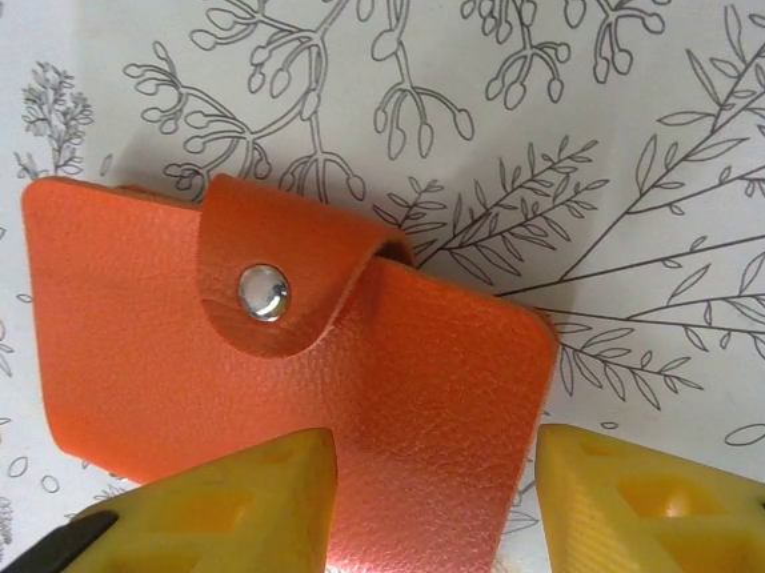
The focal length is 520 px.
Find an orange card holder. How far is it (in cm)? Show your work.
Location: (400, 373)
Edge pixels: (33, 288), (528, 451)
Size in the image = √((528 - 33)² + (451 - 288)²) = 521 px
True size ≈ 10.1 cm
Depth = focal length · true size / size in the image = 520 · 10.1 / 521 = 10.1 cm
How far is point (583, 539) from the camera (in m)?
0.068
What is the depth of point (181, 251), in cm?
9.4
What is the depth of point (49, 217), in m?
0.097
